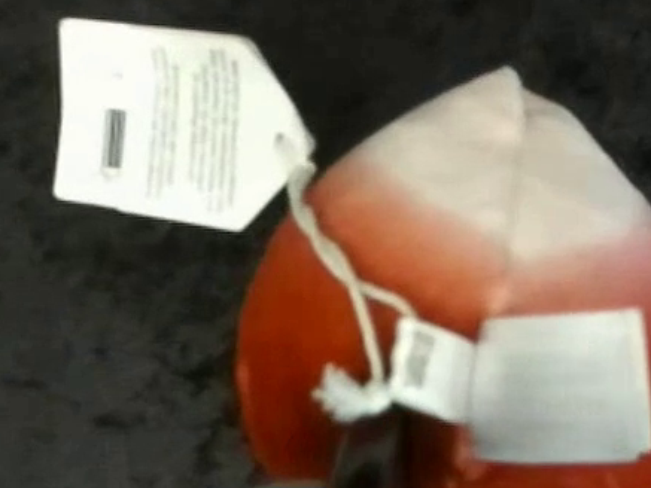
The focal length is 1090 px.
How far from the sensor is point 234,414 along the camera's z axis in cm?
22.7

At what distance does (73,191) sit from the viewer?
212 mm

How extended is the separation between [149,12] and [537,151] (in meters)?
0.084

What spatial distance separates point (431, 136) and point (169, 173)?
57mm

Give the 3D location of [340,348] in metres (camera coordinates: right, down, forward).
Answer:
(0.002, 0.015, 0.152)

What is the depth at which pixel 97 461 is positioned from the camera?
22.9 centimetres

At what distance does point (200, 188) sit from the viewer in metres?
0.196

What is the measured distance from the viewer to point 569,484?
0.494 ft

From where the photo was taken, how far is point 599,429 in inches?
5.47

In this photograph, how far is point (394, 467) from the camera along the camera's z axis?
0.135 meters

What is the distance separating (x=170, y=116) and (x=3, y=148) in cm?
3.5

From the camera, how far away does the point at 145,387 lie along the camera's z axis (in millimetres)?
225

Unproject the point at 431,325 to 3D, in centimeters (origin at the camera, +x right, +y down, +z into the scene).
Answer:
(1.4, 1.1, 14.4)

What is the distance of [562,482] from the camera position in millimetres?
150

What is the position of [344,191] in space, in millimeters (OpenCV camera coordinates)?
(3, -8, 162)

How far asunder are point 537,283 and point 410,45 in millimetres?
78
